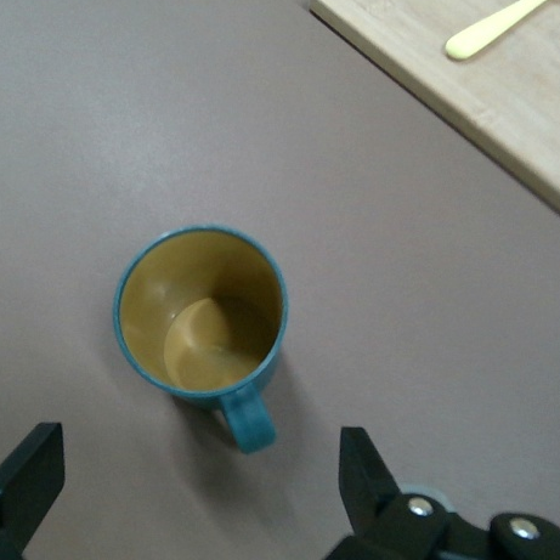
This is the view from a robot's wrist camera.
1. Hit the wooden cutting board seen at (532, 99) sideways toward the nearest side edge of the frame. Which way is that, right or left?
right
2. From which side should air be blown at the wooden cutting board seen at (532, 99) to move it toward the photo's middle, right or left?
right
